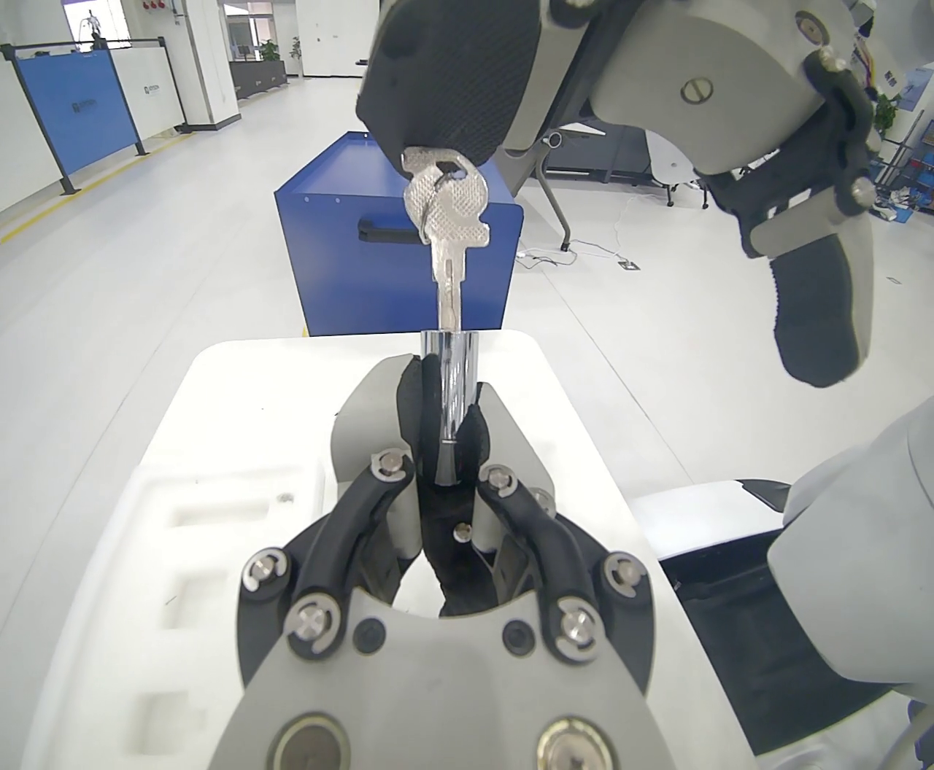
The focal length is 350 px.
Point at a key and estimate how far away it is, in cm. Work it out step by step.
Location: (446, 199)
Endpoints: (443, 149), (451, 331)
Span in pixels = √((451 - 443)² + (331 - 149)²) = 182 px
Physical span ≈ 5.6 cm
Depth = focal length · physical span / span in pixels = 350 · 5.6 / 182 = 10.8 cm
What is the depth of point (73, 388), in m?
1.30
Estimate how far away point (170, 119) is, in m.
4.33
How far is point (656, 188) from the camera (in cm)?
412.0
